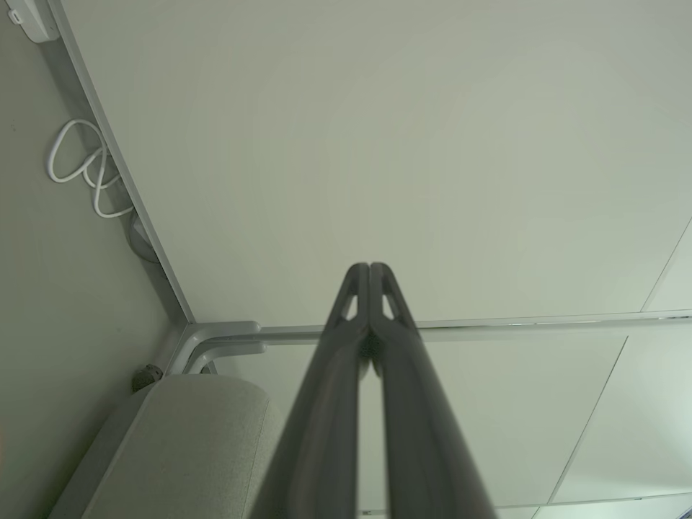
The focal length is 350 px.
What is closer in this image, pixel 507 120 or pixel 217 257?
pixel 507 120

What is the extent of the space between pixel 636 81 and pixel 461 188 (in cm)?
35.1

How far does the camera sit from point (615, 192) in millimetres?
668

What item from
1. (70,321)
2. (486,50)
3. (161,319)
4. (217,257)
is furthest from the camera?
(161,319)

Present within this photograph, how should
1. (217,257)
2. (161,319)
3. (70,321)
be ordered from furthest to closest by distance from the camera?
(161,319) > (217,257) > (70,321)

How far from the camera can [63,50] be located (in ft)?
2.118

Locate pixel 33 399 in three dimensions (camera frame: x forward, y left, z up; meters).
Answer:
(0.587, 0.496, -0.223)

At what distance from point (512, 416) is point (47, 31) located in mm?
1449

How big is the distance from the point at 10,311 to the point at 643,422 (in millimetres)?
1657

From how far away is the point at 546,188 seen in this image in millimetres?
675

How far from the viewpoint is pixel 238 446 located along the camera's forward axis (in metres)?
0.604

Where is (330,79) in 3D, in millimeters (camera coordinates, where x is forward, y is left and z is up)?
(588, 26, 305)

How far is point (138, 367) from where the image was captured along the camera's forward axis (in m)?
0.843

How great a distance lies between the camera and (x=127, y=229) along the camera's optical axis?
81.9cm

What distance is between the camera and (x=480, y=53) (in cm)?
54.9

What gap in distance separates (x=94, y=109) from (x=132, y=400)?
0.536 metres

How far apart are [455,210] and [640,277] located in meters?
0.518

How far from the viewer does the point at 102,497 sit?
0.533 metres

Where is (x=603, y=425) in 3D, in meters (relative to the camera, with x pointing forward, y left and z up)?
(1.101, -0.865, -0.562)

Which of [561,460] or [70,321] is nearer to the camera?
[70,321]

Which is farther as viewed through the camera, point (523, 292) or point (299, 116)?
point (523, 292)

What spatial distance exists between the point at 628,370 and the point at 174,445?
1.147m

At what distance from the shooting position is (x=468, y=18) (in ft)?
1.709
